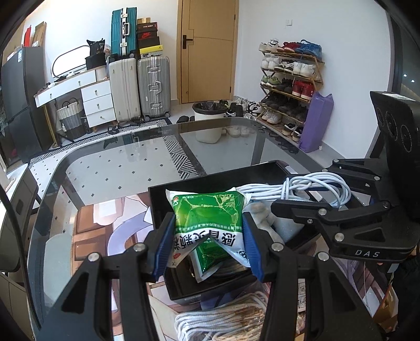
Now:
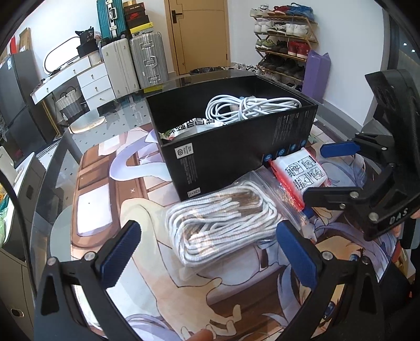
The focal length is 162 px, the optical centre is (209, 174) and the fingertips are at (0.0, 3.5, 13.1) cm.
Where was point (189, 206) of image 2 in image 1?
[197, 320]
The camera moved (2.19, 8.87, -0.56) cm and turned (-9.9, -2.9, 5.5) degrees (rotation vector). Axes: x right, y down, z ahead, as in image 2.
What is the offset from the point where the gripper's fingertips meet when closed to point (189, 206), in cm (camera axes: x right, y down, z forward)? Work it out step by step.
Match in image 1: (197, 320)
Lens distortion: too large to triangulate
Depth by eye ~ 13.1 cm
Right of the camera = (x - centre x) * depth / focal length = (189 - 209) * 13.1 / 162 = -1.6 cm
Down from the camera = (y - centre y) * depth / focal length = (206 - 174) * 13.1 / 162 = 2.6 cm
From the fingertips = (right, down, depth) - fingertips = (-1.6, 2.6, 13.1) - (0.0, 3.5, 13.1) = (-1.6, -0.9, 0.0) cm
Is that point where the fingertips would close? yes
